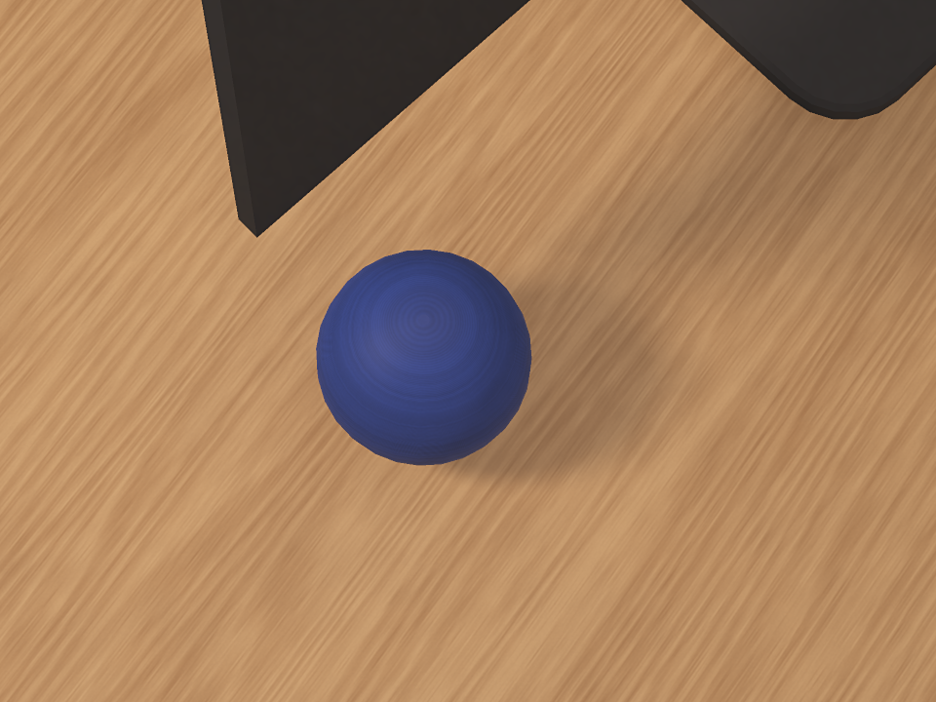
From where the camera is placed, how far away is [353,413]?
2.672 ft

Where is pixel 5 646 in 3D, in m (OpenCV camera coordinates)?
(-0.143, 0.092, 0.835)

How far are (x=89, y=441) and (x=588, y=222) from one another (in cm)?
17.7

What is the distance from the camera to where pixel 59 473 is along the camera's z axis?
85.5 centimetres

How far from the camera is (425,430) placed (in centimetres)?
80.9

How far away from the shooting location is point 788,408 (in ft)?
2.840

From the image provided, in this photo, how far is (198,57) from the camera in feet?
2.969

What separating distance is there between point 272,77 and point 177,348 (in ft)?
0.607

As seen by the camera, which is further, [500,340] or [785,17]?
[785,17]

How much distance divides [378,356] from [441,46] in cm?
9.4

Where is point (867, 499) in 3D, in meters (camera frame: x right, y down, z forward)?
(0.127, 0.047, 0.856)

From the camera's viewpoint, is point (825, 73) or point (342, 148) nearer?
point (342, 148)

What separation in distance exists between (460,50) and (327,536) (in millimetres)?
162

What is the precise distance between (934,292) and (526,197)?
0.137 metres

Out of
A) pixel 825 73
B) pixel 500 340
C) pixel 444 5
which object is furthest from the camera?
pixel 825 73

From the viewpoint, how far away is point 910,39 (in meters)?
0.900

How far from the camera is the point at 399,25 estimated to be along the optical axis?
745 millimetres

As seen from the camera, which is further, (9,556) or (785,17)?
(785,17)

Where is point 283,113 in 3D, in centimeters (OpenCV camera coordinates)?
(-5.0, -6.4, 72.8)

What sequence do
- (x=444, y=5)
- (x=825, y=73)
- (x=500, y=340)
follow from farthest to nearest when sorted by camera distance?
(x=825, y=73)
(x=500, y=340)
(x=444, y=5)

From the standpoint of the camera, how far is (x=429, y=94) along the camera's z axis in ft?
2.958

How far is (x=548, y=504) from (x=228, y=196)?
0.486 feet

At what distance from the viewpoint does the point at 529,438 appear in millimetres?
861
